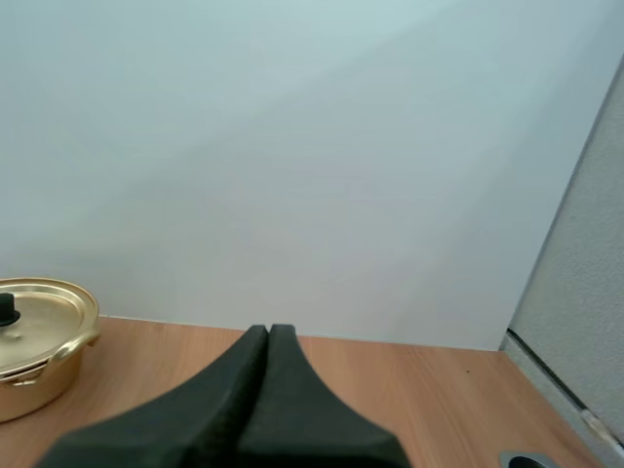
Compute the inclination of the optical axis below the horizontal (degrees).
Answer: 21°.
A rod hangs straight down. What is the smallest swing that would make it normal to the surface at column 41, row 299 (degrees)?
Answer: 5°.
